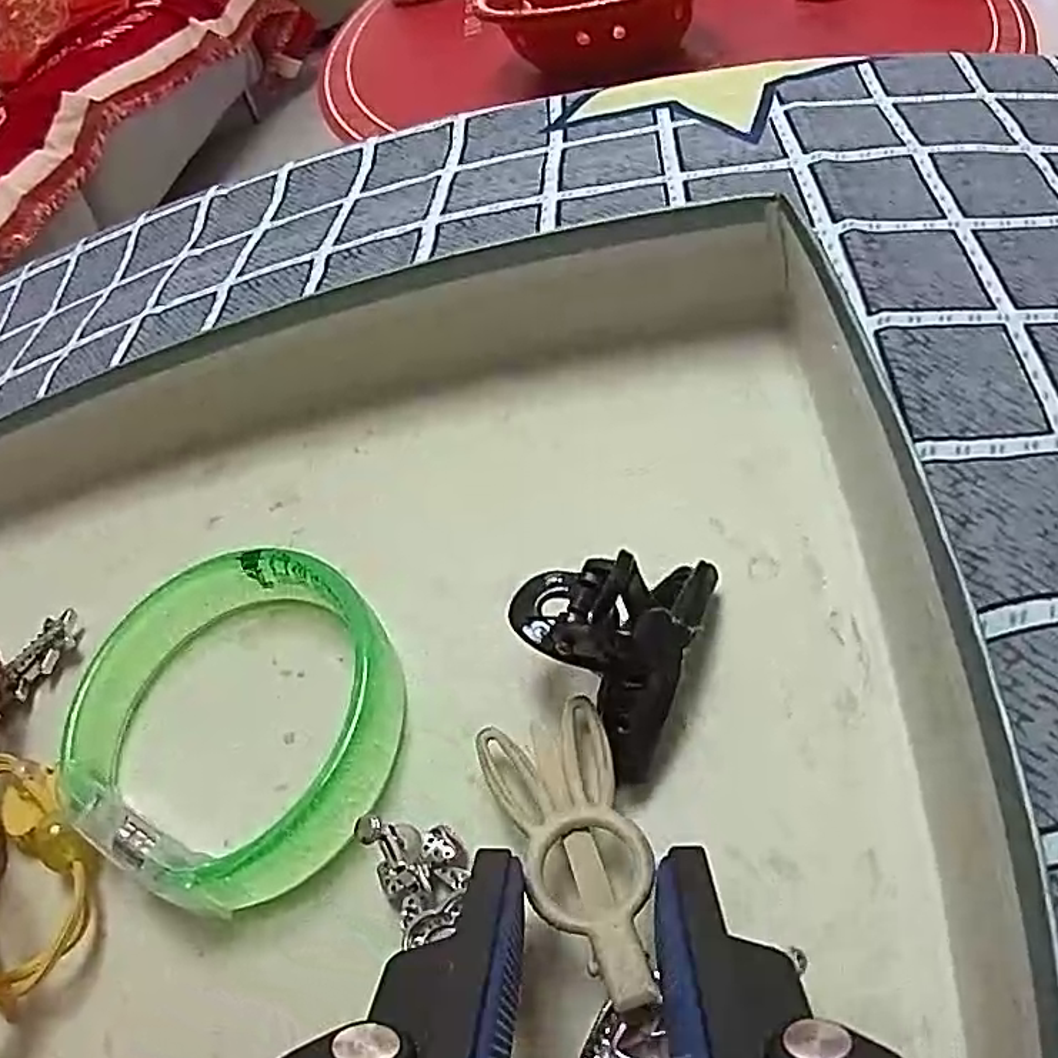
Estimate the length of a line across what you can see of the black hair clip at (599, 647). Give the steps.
True size ≈ 3.0 cm
Opposite edges: (509, 615), (680, 677)
Size in the image = √((680 − 509)² + (677 − 615)²) = 182 px
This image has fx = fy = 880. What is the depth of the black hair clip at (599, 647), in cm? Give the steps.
Distance from the camera = focal length × true size / size in the image = 880 × 3.0 / 182 = 14.5 cm
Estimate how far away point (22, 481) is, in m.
0.219
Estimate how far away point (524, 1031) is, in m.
0.127
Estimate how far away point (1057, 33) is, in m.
1.330
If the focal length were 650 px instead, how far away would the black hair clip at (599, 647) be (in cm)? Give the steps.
Distance from the camera = focal length × true size / size in the image = 650 × 3.0 / 182 = 10.7 cm
